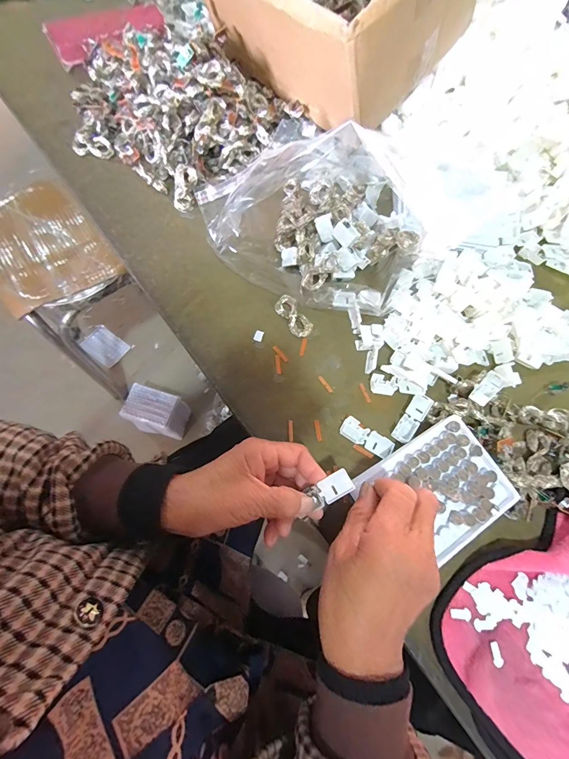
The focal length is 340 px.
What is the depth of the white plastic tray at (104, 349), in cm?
109.2
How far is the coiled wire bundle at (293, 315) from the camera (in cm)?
38.2
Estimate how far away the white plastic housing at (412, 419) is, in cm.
35.7
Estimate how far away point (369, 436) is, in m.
0.345
